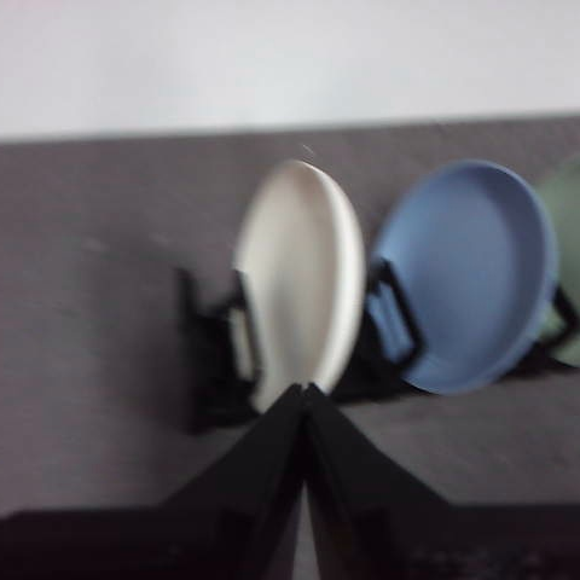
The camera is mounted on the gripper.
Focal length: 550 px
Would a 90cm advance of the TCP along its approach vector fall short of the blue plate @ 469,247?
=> no
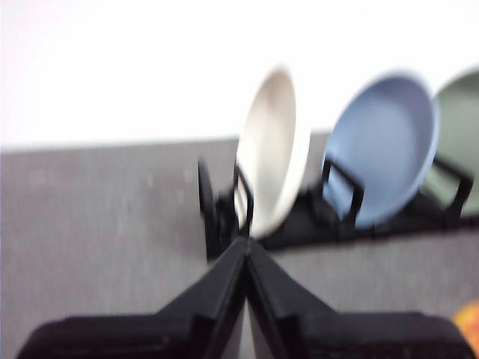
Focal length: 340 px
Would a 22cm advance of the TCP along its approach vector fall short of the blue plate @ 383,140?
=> yes
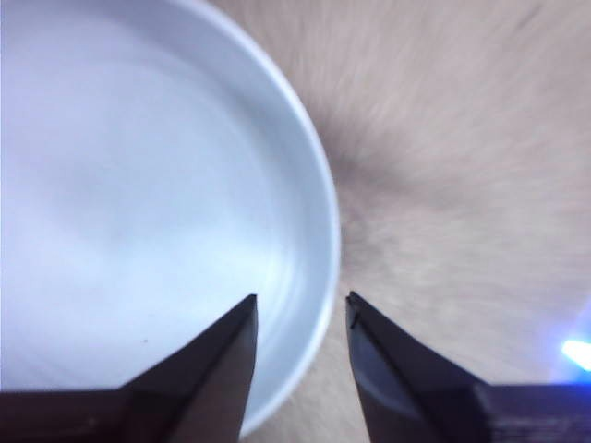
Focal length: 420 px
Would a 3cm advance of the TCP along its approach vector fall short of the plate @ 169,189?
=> yes
